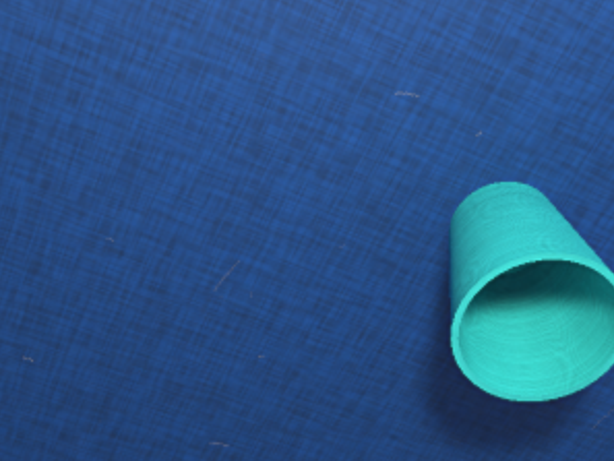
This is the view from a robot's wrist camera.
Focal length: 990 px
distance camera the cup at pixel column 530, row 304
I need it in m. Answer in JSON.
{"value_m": 0.47}
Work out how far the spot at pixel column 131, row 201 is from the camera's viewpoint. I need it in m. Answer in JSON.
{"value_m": 0.47}
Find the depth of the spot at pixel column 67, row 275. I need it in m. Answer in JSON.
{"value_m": 0.49}
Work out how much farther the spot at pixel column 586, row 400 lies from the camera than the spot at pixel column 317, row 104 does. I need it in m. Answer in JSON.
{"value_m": 0.09}
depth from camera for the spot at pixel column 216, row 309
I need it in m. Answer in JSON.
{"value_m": 0.50}
